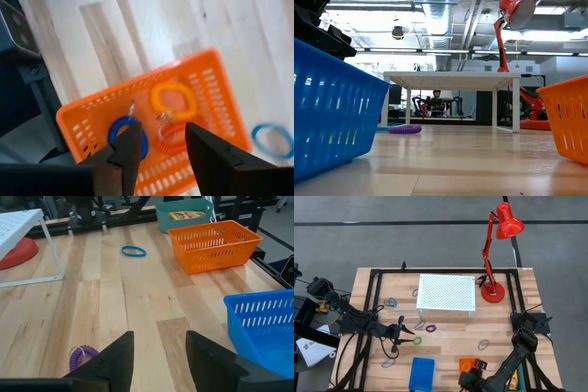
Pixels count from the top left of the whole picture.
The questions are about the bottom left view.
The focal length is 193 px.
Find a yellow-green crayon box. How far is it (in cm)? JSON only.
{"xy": [186, 215], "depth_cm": 55.4}
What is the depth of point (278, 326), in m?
0.26
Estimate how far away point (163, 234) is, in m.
0.55
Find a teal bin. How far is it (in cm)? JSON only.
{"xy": [162, 218], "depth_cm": 52.3}
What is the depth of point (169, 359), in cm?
24.4
